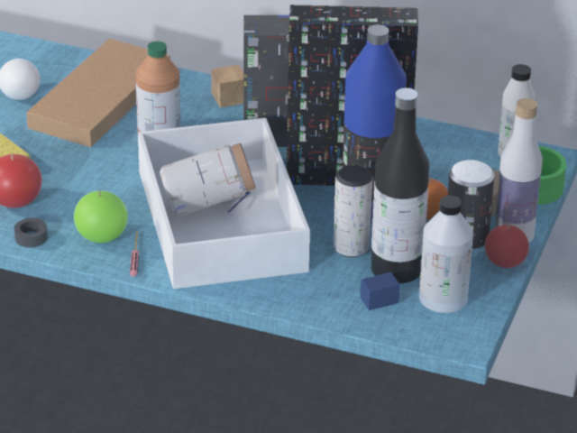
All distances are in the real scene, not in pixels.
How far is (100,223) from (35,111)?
1.150 feet

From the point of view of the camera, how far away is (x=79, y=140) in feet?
10.688

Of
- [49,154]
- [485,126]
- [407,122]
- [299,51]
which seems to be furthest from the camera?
[485,126]

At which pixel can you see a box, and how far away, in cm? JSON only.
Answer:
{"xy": [91, 95], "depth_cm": 332.2}

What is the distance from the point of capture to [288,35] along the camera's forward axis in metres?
3.025

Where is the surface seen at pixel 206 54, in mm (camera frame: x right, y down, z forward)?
(-143, -284, 3616)

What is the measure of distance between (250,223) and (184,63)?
63.0cm

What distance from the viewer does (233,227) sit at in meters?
3.084

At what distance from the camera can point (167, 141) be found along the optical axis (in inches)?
124.94

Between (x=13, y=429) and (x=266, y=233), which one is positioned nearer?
(x=266, y=233)

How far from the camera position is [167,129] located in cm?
316.6

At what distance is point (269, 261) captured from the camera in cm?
297.6

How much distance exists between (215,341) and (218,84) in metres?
0.701

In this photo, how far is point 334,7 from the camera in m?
3.049

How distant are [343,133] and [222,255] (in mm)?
307

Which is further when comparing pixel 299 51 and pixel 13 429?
pixel 13 429

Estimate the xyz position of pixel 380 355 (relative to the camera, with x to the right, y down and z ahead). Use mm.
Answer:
(128, 195, 2886)

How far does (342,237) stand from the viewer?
118.65 inches
